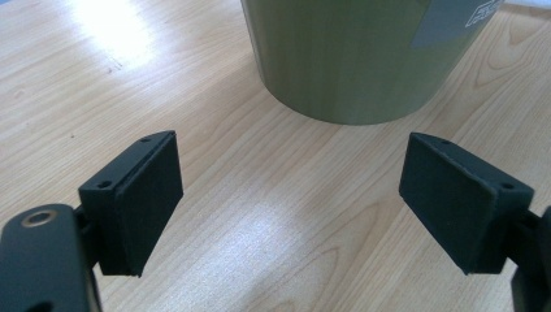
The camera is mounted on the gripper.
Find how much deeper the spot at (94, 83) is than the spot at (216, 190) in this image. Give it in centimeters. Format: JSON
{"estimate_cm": 7.1}
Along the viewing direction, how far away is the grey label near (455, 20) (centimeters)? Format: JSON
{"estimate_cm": 14.1}
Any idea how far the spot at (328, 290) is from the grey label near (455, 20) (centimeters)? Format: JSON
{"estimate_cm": 15.6}
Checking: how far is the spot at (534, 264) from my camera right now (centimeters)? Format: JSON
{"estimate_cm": 6.2}
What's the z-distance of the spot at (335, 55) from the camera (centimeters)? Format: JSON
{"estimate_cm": 16.2}
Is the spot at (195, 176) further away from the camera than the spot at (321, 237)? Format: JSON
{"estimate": true}
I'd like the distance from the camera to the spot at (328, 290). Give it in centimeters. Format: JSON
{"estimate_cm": 15.3}
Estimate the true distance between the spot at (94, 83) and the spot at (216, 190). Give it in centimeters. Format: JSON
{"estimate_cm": 17.3}
